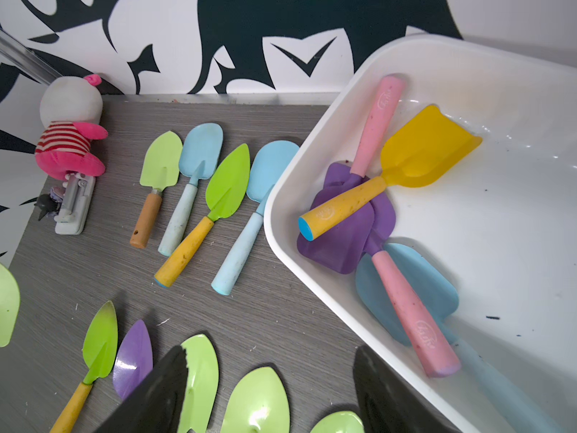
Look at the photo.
the storage box located at (280, 240) depth: 240 millimeters
the blue shovel located at (428, 284) depth: 238 millimeters
the yellow shovel located at (423, 149) depth: 257 millimeters
the pink plush toy located at (70, 127) depth: 413 millimeters
point (548, 212) depth: 234 millimeters
point (105, 197) depth: 438 millimeters
